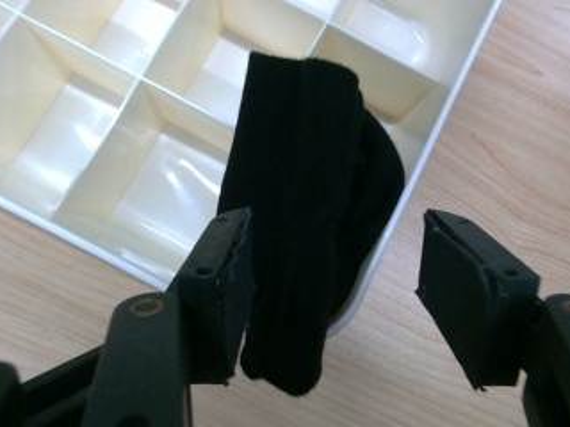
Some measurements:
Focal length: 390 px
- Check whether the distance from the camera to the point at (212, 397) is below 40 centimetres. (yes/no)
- yes
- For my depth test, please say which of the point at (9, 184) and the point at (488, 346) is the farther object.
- the point at (9, 184)
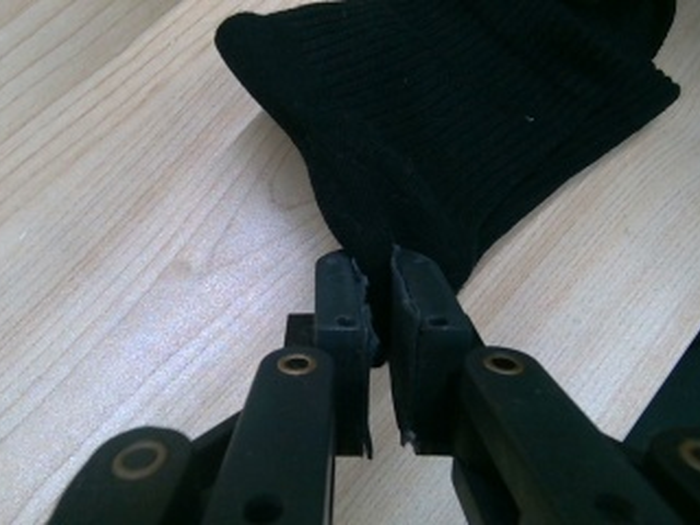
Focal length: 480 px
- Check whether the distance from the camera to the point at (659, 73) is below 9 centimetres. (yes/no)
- no
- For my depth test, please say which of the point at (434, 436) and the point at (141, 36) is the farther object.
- the point at (141, 36)
